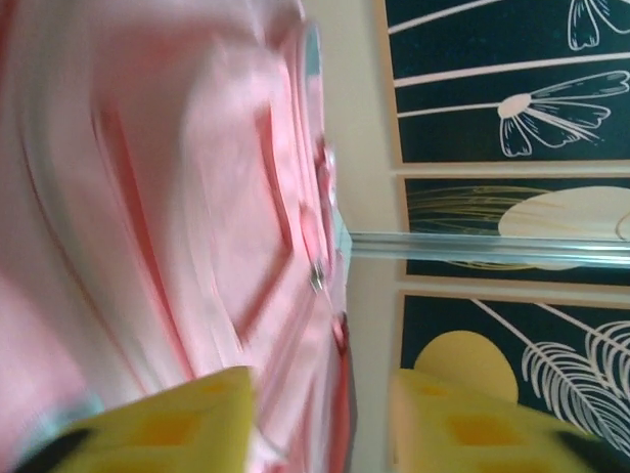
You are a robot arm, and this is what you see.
> Estimate the distance between the camera and the spot at pixel (389,13). Roughly is fine. Spell it out.
thirty-nine centimetres
> I want to know how far the spot at pixel (487,209) is from the camera. Roughly is fine. Spell it out.
seventy centimetres
> Looking at this photo, what's the depth of the spot at pixel (529,421)? Roughly is fine. Spell it out.
seven centimetres
